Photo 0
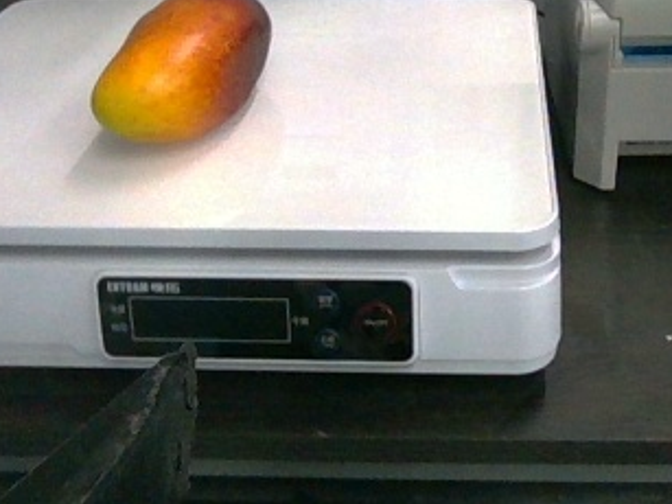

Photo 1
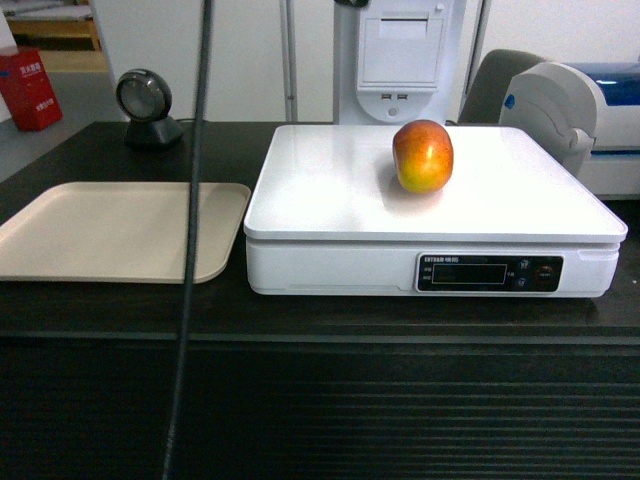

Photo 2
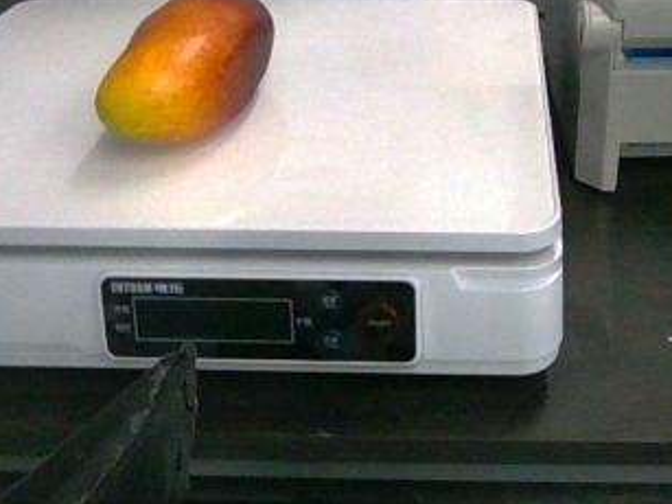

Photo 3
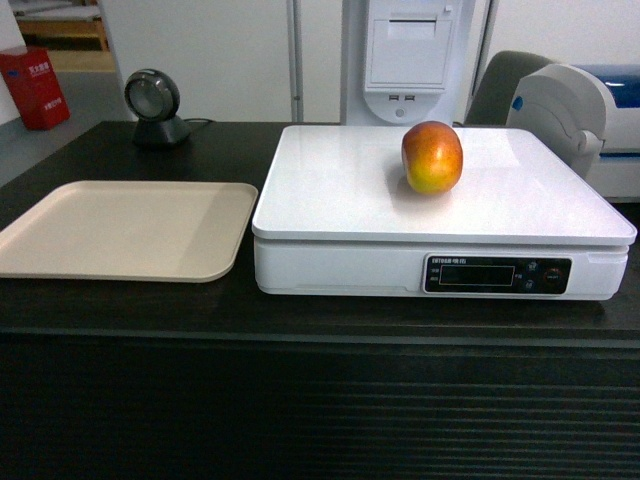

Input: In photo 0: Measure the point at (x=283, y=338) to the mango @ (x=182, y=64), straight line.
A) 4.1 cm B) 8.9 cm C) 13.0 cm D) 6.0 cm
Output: C
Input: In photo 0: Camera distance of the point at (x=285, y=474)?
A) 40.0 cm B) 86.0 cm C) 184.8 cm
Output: A
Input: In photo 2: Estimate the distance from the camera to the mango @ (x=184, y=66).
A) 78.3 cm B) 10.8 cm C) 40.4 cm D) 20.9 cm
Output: C
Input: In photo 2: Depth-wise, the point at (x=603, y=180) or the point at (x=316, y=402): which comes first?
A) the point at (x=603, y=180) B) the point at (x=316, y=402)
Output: B
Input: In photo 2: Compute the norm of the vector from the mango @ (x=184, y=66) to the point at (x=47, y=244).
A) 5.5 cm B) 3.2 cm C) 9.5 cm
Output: C
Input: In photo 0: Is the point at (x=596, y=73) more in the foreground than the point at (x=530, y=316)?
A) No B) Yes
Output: A
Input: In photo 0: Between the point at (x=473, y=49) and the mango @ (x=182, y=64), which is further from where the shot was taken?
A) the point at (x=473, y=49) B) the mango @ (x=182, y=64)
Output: A
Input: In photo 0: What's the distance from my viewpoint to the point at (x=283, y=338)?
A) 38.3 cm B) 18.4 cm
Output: A
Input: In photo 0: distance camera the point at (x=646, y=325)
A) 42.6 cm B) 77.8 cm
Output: A
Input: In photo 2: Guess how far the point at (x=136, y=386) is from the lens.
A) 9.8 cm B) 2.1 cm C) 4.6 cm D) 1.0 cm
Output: A
